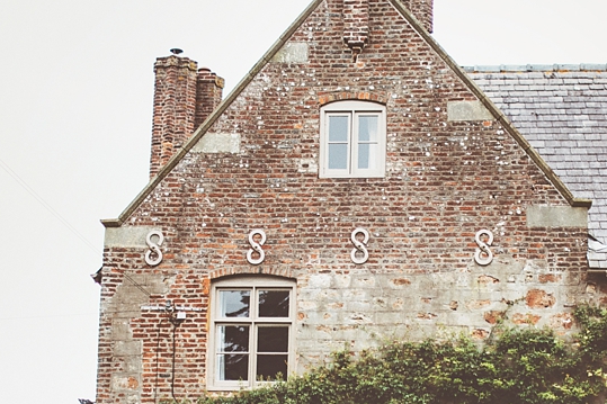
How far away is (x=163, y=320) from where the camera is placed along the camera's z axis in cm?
1580

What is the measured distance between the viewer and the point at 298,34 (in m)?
16.9

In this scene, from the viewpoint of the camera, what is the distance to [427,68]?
16542 millimetres

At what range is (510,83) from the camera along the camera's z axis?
1965 cm

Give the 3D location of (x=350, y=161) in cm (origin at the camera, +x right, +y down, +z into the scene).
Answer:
(69, -59, 1634)

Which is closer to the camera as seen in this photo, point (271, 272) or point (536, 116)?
point (271, 272)

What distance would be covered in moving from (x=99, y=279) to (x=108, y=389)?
1.85 m

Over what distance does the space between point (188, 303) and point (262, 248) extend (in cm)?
131

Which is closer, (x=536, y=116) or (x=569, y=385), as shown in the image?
(x=569, y=385)

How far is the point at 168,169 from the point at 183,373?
298cm

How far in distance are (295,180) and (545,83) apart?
5.82 metres

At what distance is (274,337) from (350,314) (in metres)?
1.14

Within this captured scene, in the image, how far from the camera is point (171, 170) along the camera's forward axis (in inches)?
648

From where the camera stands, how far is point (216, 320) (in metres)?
15.8

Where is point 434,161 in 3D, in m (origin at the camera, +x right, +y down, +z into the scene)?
(1.89, -0.59, 16.11)

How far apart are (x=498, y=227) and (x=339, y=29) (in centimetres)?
386

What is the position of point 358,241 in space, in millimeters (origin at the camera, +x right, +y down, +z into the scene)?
(788, 562, 15856)

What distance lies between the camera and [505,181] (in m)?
15.9

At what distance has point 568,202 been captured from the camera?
15782mm

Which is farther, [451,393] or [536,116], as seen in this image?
[536,116]

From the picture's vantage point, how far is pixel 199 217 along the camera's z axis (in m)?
16.2
